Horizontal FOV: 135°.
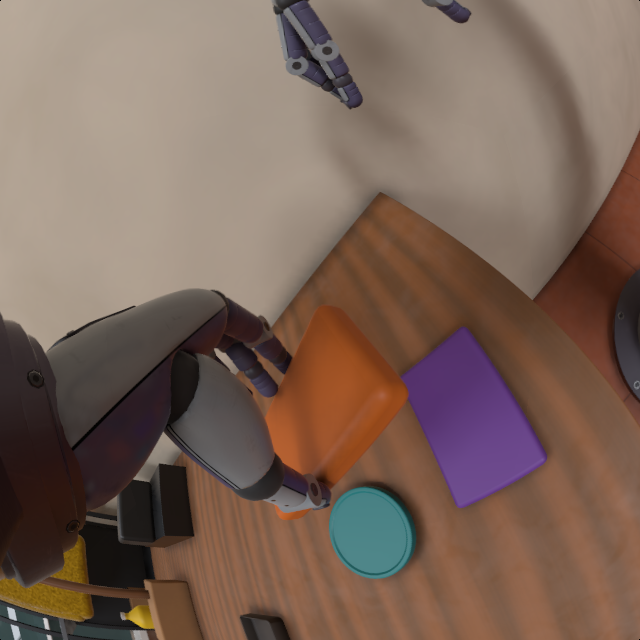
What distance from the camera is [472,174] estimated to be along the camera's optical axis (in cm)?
43.1

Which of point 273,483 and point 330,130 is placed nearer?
point 273,483

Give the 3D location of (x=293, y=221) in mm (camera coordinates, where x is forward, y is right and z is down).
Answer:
(406, -41, -154)

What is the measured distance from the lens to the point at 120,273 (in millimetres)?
356

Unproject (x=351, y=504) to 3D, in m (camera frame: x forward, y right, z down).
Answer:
(0.252, 0.035, 0.204)

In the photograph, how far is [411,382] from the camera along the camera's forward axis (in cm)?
25.7

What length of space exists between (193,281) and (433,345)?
0.371 m

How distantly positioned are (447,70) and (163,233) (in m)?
0.532

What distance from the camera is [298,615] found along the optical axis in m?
0.231

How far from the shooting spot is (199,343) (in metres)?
0.090

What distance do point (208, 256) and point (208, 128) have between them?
19.7cm

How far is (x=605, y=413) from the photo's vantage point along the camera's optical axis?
0.381ft

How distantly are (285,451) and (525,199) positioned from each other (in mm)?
758

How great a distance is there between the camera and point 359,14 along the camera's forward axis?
20.2 centimetres

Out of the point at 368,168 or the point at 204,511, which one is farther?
the point at 204,511

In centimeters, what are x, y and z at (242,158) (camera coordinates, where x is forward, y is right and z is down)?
(31.7, -10.6, -22.1)

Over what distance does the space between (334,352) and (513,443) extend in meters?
0.166

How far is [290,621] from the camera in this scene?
23.3 centimetres

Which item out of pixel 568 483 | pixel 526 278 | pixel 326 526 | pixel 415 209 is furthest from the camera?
pixel 526 278

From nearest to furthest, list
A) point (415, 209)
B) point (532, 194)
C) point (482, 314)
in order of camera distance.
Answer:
point (482, 314)
point (415, 209)
point (532, 194)

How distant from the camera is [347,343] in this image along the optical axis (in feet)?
0.479

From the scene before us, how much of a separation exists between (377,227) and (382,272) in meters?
0.084
